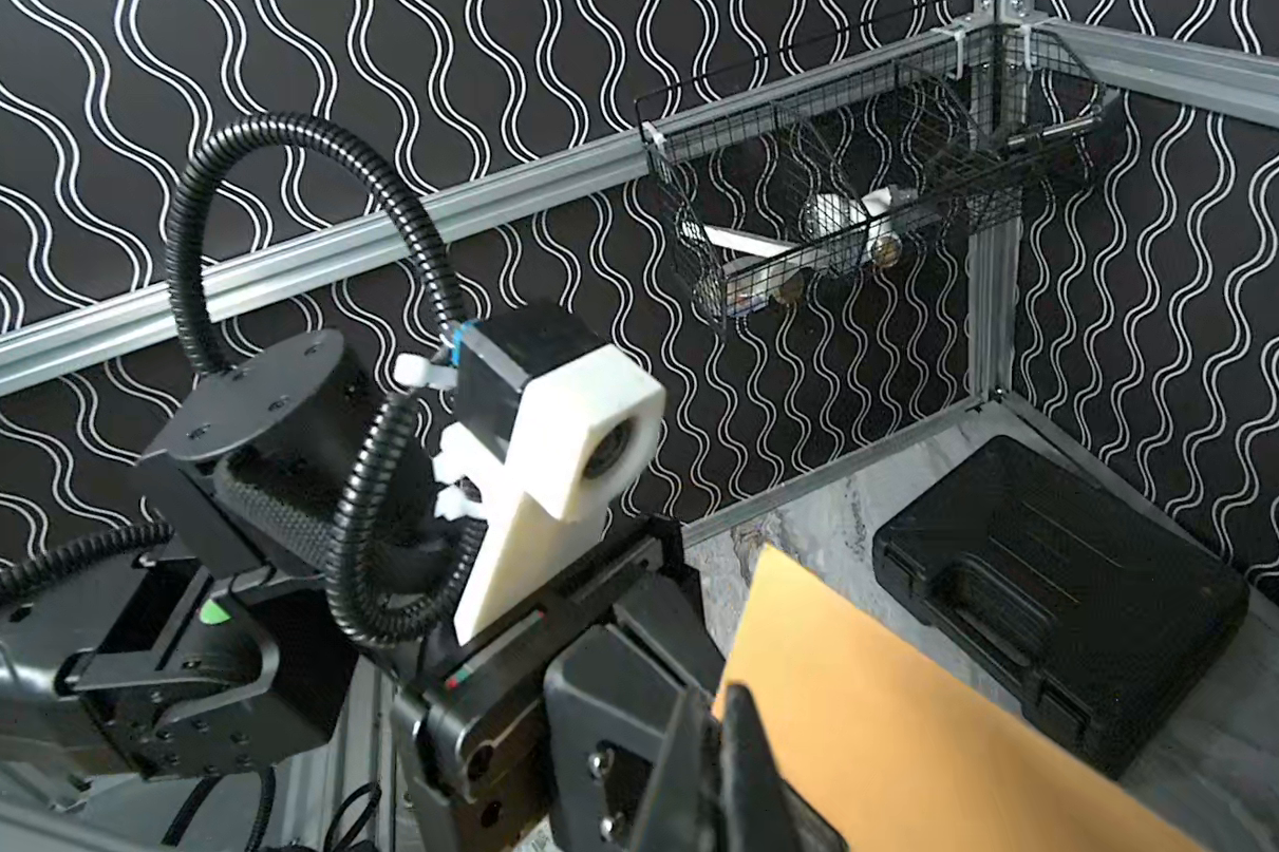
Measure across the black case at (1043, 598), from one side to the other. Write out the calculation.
Real size: about 18.7 cm
Edges: (985, 670), (1124, 501)
Size in the image = sqrt((1124 - 985)^2 + (670 - 501)^2) = 219 px
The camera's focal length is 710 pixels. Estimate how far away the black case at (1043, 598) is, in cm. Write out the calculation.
Distance = focal length * real size / size in the image = 710 * 18.7 / 219 = 60.6 cm
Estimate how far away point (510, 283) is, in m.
0.63
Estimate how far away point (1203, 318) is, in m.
0.60
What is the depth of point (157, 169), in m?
0.48
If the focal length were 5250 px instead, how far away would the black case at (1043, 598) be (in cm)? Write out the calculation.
Distance = focal length * real size / size in the image = 5250 * 18.7 / 219 = 448.3 cm
